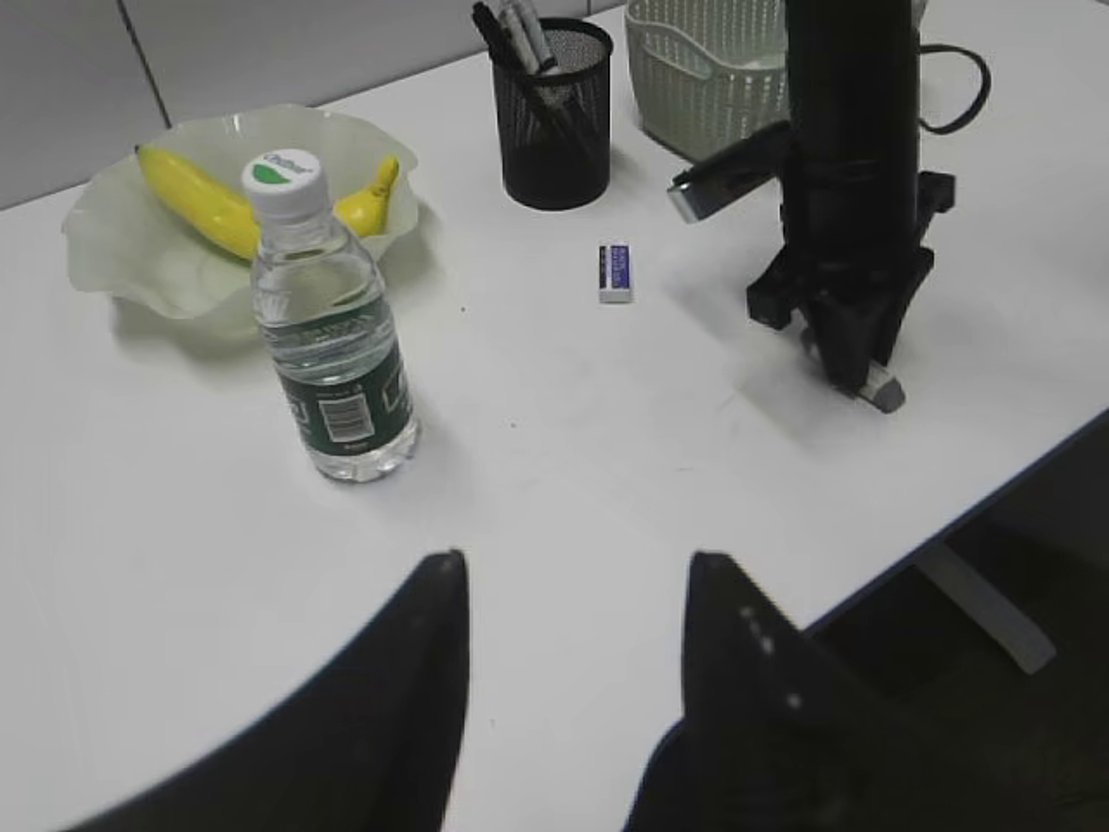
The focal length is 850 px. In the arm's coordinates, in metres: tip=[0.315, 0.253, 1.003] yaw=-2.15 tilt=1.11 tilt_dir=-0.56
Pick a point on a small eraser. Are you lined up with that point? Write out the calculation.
Small eraser: pixel (614, 271)
Going straight down, the gripper lands: below the image
Gap right in the image ≈ 0.026 m
Gap up in the image ≈ 0.360 m
Image right, in the arm's axes = (cos(yaw), sin(yaw)) = (cos(-2.15), sin(-2.15)) = (-0.547, -0.837)
Image up, in the arm's axes = (-sin(yaw), cos(yaw)) = (0.837, -0.547)
Move = gap right × image right + gap up × image up = 0.026 × (-0.547, -0.837) + 0.360 × (0.837, -0.547) = (0.287, -0.219) m
Goal = tip + move = (0.315, 0.253) + (0.287, -0.219) = (0.602, 0.034) m
Distance to move = √(0.287² + (-0.219)²) = 0.361 m
Lined up (within 0.02 m)? 0.361 ≥ 0.02, so no
